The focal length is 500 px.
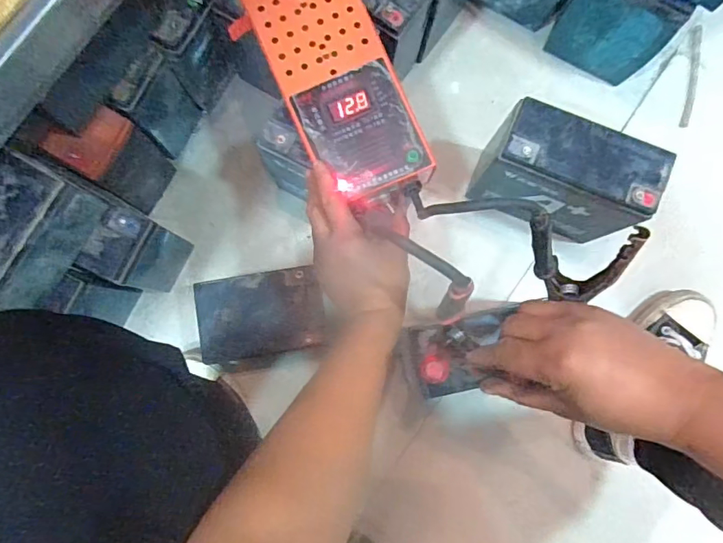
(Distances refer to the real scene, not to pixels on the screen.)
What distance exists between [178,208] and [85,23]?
32.3 cm

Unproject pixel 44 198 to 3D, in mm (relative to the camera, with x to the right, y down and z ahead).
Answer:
(-273, -63, 420)

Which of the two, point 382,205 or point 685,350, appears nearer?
point 382,205

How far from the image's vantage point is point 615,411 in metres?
0.297

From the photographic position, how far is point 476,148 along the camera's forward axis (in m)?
0.710

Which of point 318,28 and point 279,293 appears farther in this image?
point 279,293

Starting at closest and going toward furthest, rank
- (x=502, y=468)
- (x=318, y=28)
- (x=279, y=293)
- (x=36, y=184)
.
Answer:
(x=36, y=184)
(x=318, y=28)
(x=279, y=293)
(x=502, y=468)

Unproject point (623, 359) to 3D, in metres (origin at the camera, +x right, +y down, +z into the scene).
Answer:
(0.160, 0.054, 0.306)

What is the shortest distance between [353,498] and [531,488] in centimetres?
44.3

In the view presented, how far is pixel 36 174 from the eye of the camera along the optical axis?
413mm

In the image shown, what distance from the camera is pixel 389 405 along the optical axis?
677 millimetres

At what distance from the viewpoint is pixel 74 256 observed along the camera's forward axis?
1.630 feet

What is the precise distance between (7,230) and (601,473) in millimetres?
734

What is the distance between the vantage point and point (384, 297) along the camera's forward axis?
429mm

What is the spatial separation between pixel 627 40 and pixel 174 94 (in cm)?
56.2

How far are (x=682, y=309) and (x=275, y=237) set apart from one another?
0.550 m

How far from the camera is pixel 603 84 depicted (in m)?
0.728

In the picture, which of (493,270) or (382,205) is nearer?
(382,205)

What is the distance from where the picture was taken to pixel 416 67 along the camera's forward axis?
0.714 m

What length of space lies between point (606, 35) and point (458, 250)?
12.96 inches

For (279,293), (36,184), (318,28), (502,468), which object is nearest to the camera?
(36,184)

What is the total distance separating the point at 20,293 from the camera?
0.449m

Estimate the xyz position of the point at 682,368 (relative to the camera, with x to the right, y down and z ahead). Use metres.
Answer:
(0.197, 0.059, 0.308)
